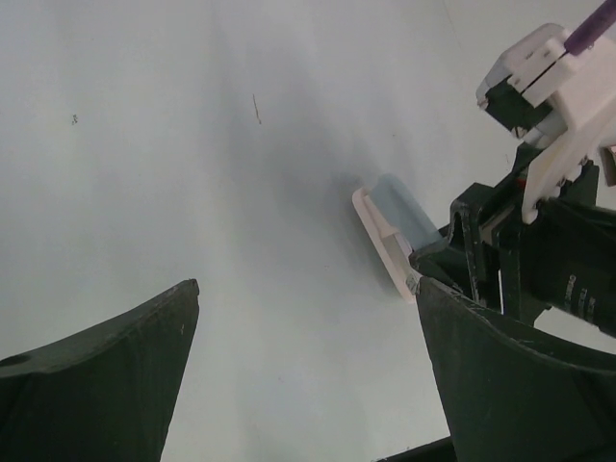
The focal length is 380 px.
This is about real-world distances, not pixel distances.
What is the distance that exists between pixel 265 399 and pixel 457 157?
0.884ft

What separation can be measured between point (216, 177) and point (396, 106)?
168 millimetres

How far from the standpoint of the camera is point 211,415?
0.295 meters

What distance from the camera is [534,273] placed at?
0.183m

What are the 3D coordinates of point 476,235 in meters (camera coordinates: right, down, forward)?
(0.080, 0.001, 0.181)

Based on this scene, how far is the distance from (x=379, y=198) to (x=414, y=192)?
4.5 centimetres

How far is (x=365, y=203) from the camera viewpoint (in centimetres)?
31.3

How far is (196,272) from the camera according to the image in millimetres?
294

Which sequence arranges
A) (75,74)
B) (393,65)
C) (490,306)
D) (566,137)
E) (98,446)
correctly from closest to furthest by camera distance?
(98,446), (566,137), (490,306), (75,74), (393,65)

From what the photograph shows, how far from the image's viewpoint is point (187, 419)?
11.46 inches

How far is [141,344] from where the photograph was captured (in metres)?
0.099

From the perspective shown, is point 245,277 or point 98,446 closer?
point 98,446

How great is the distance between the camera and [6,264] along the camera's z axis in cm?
26.7

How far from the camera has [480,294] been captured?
8.24 inches

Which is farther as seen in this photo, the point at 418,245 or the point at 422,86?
the point at 422,86

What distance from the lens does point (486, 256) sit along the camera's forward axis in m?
0.189

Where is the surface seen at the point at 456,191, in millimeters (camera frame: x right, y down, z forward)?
(133, -39, 342)

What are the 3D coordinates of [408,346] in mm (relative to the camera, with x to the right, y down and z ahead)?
(86, 98, 330)

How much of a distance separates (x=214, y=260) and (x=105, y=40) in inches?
7.36

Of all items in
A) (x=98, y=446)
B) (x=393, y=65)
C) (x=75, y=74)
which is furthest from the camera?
(x=393, y=65)

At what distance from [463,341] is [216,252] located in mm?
226

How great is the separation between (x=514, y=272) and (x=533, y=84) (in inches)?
3.40
